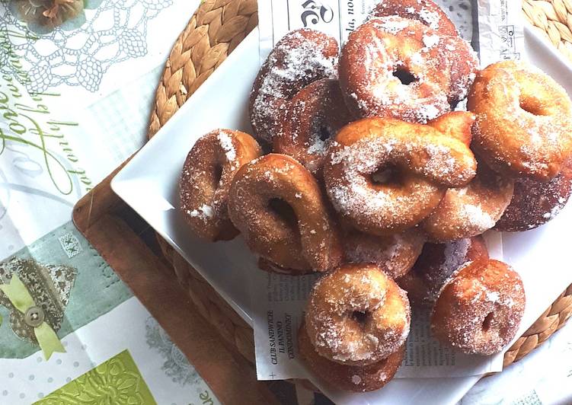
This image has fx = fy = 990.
What's the doughnut near (397, 170)'s width? (in m) A rough figure will do.
Answer: 0.07 m
